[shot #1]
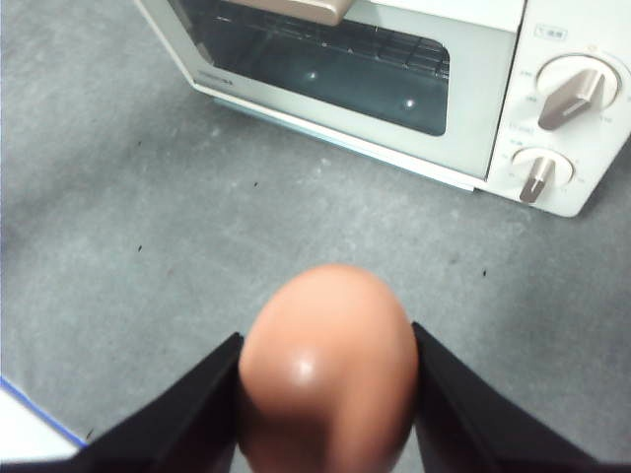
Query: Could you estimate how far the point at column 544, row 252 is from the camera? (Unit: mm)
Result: Roughly 336mm.
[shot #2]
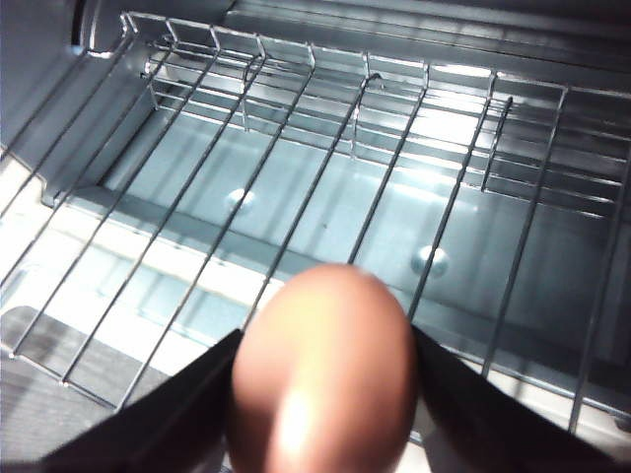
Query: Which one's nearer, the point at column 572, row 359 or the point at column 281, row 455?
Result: The point at column 281, row 455, it seems.
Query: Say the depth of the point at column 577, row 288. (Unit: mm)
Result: That's 185mm.
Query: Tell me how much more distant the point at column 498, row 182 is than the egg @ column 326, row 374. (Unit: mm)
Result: It's 125mm farther away.
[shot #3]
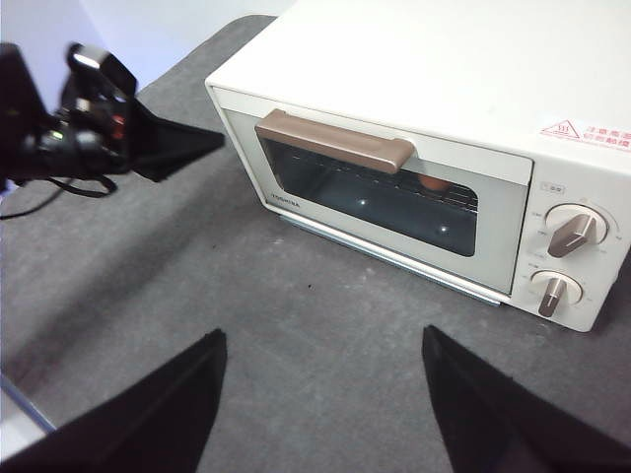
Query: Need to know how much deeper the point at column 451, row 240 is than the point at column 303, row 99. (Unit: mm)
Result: My estimate is 107mm.
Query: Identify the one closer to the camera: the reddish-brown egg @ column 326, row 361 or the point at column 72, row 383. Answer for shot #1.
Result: The reddish-brown egg @ column 326, row 361 is nearer the lens.
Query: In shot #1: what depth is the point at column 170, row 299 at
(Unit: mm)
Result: Maybe 385mm.
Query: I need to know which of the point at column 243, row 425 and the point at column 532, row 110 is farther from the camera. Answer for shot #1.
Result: The point at column 532, row 110 lies farther out.
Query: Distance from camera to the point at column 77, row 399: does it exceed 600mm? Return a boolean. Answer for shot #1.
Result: False
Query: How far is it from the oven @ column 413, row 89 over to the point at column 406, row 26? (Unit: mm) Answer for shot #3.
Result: About 98mm, straight-line.
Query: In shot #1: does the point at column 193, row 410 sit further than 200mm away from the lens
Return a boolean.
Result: False
